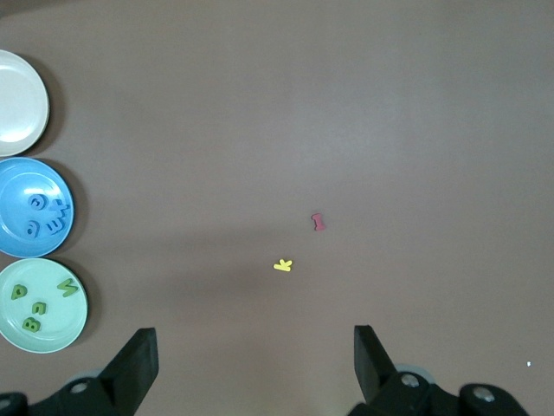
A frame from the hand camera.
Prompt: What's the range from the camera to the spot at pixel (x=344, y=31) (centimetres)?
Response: 61.6

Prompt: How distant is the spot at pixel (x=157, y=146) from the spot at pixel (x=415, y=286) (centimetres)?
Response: 57.2

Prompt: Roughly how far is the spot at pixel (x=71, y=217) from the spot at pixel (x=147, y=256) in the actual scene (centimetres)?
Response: 16.4

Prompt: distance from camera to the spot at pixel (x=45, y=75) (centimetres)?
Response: 64.6

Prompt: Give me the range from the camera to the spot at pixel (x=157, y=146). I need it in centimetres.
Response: 65.0

